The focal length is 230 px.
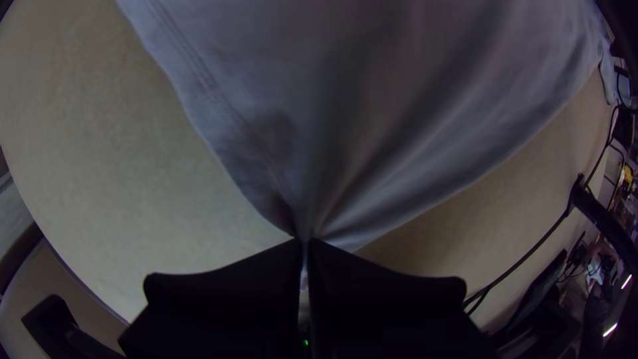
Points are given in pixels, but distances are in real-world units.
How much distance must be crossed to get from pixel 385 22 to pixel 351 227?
10.7cm

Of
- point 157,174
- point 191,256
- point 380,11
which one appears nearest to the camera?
point 380,11

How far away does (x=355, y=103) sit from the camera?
3.81 inches

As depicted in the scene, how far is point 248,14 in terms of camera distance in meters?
0.08

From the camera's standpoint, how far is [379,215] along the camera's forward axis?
123 mm

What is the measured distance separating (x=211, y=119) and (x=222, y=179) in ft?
0.10

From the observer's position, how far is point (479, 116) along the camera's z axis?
9.7 cm

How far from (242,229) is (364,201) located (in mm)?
70

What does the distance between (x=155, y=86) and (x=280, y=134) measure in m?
0.07

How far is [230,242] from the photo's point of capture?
0.13 meters

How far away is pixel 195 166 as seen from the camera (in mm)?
109

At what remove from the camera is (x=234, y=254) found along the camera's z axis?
0.14 meters

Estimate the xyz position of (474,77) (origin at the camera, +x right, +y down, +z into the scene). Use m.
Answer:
(0.090, -0.056, 0.087)

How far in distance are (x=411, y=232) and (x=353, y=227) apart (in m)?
0.04

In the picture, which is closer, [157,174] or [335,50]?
[335,50]

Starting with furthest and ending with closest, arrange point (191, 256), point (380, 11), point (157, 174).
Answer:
point (191, 256) → point (157, 174) → point (380, 11)

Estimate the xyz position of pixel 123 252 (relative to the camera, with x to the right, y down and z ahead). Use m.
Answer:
(-0.147, 0.058, 0.137)

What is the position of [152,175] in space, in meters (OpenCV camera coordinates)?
(-0.087, -0.004, 0.111)

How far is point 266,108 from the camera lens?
98 millimetres

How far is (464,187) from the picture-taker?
0.12 metres

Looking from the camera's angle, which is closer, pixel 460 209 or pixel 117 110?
pixel 117 110

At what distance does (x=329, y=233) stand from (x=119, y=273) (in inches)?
7.79
